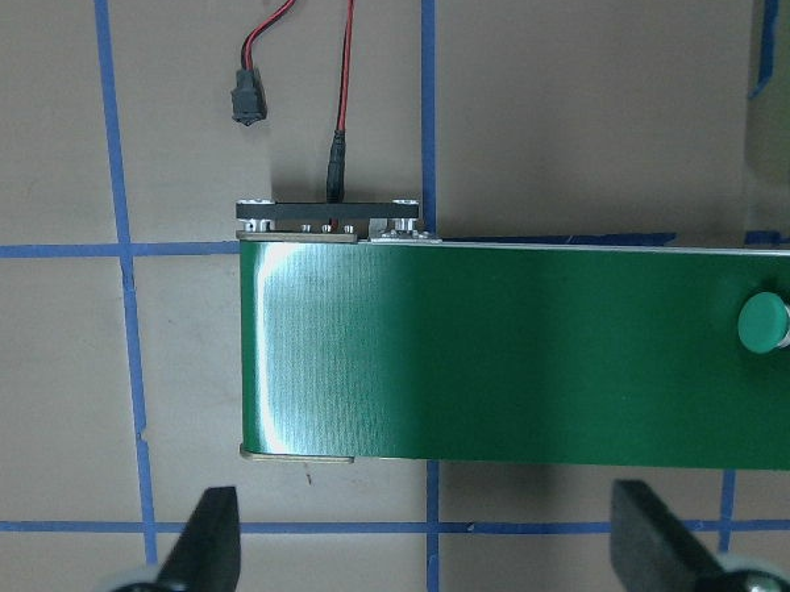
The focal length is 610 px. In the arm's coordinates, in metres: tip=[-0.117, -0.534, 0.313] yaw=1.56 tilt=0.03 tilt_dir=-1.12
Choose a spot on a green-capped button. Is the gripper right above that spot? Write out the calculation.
Green-capped button: pixel (761, 322)
Where the gripper would land: (403, 317)
Offset right in the picture ≈ 0.230 m
Offset up in the picture ≈ -0.007 m
Picture right, in the arm's axes = (cos(yaw), sin(yaw)) = (cos(1.56), sin(1.56)) = (0.011, 1.000)
Picture up, in the arm's axes = (-sin(yaw), cos(yaw)) = (-1.000, 0.011)
Move = offset right × picture right + offset up × picture up = 0.230 × (0.011, 1.000) + (-0.007) × (-1.000, 0.011) = (0.010, 0.230) m
Goal = tip + move = (-0.117, -0.534) + (0.010, 0.230) = (-0.107, -0.304) m
Length of the move = √(0.010² + 0.230²) = 0.230 m
Lined up (within 0.02 m)? 0.230 ≥ 0.02, so no
